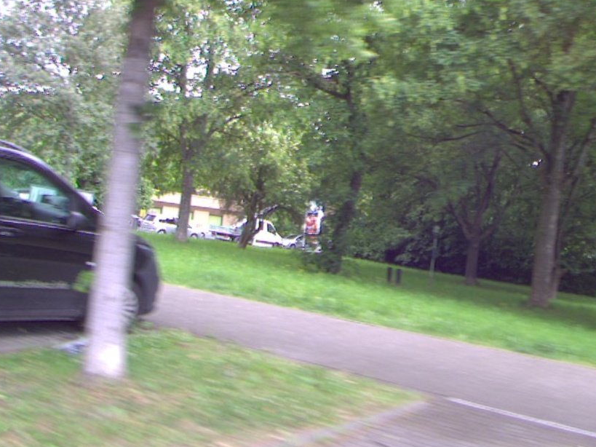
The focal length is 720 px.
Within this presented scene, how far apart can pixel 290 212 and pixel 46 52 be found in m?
20.8

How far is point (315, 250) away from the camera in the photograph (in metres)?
24.5

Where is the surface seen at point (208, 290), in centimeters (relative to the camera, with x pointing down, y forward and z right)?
(112, 1258, -152)

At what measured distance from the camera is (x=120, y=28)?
5499 mm

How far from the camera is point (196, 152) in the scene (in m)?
29.6

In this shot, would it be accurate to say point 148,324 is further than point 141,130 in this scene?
Yes

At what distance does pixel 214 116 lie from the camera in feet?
91.5

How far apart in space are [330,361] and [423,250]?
133 feet

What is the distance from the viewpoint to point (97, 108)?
72.3 feet

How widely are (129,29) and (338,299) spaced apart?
759 centimetres

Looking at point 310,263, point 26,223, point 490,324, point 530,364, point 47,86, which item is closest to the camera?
point 26,223

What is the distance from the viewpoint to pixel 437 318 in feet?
35.7

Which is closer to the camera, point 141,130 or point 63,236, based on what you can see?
point 141,130

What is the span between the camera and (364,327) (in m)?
9.95

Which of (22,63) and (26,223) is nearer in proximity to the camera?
(26,223)

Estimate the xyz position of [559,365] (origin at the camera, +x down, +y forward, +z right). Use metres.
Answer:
(1.65, 8.36, 3.17)

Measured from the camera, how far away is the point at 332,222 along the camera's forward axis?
2450 centimetres

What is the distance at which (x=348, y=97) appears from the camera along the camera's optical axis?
2492 centimetres

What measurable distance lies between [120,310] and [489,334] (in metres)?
6.06

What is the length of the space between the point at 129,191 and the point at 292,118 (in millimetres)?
17535

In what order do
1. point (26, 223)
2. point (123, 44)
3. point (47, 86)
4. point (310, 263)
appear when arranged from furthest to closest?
point (310, 263), point (47, 86), point (26, 223), point (123, 44)

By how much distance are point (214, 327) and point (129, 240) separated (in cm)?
354

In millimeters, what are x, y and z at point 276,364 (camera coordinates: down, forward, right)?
(1312, 6948, -196)
